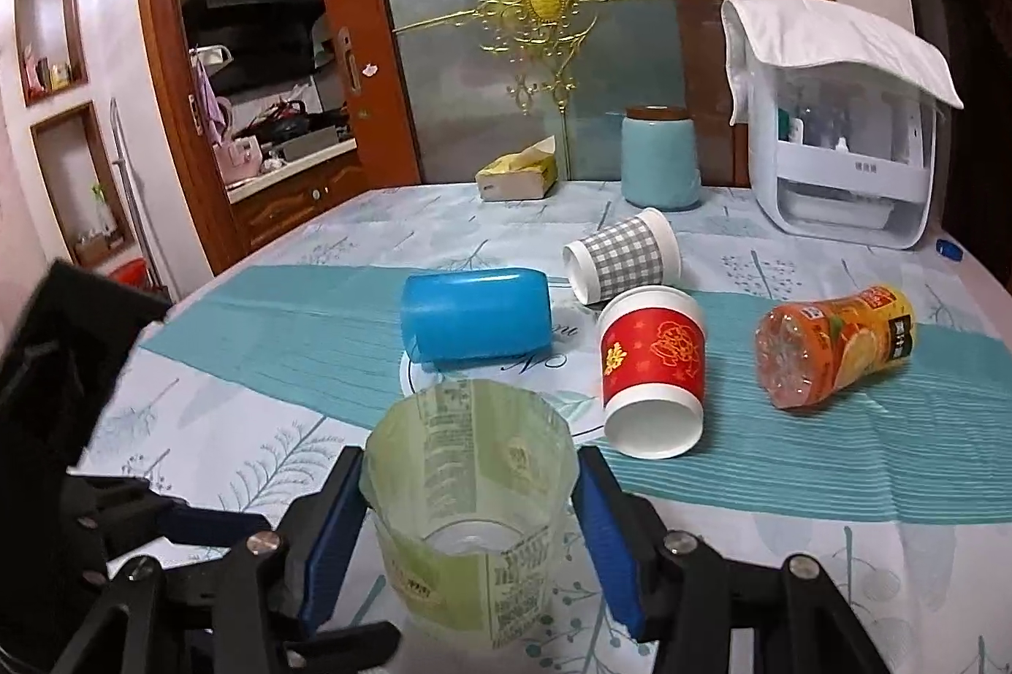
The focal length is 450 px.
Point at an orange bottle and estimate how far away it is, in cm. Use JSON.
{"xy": [815, 347], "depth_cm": 19.3}
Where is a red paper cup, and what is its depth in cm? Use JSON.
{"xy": [652, 328], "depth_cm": 22.3}
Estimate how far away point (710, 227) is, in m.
0.47
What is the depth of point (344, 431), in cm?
28.6
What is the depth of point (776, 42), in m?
0.30
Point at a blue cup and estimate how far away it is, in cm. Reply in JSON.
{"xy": [462, 315], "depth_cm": 29.8}
